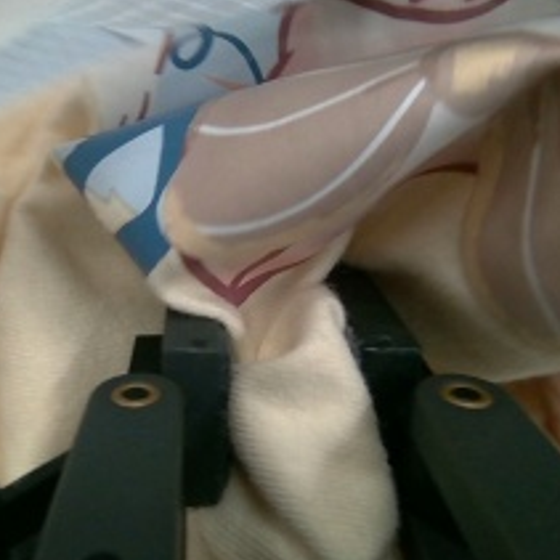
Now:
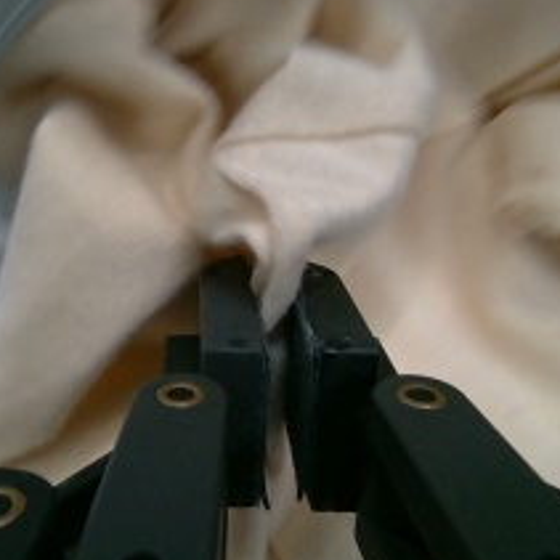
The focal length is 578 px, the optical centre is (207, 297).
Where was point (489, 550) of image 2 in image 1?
on the gripper
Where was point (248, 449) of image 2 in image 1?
on the gripper
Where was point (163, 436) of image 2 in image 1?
on the gripper
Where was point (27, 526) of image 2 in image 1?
on the gripper
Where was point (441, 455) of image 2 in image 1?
on the gripper
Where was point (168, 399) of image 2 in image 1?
on the gripper
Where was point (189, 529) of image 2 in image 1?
on the gripper
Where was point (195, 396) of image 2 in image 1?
on the gripper
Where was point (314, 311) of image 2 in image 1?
on the gripper
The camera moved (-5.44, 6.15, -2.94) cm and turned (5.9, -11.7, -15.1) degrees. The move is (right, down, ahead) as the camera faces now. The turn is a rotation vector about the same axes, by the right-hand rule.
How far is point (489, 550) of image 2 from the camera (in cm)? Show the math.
Same point in image 1: it moves with the camera, so can't triangulate
Depth ~ 5.3 cm
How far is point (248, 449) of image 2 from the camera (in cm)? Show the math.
Same point in image 1: it moves with the camera, so can't triangulate
Depth ~ 8.4 cm
